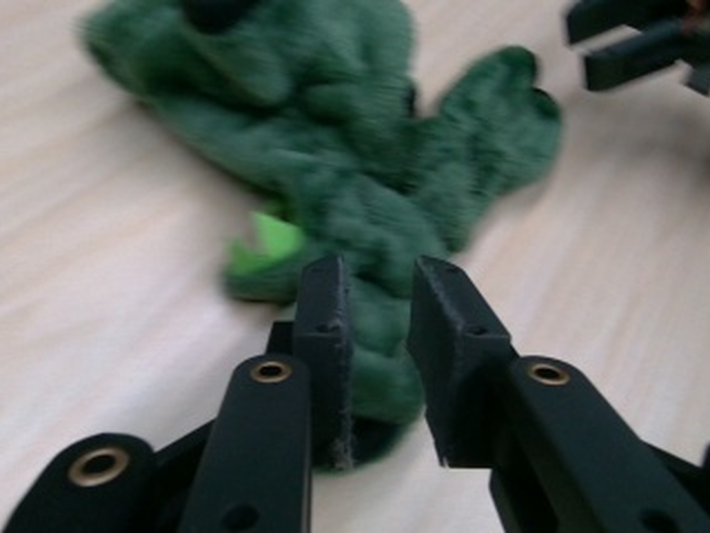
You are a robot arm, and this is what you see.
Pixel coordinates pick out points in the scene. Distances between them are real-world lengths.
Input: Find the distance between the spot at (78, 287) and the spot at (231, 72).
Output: My estimate is 0.101 m.
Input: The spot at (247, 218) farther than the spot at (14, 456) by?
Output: Estimated 0.064 m.
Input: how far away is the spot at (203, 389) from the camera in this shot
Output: Approximately 0.169 m.
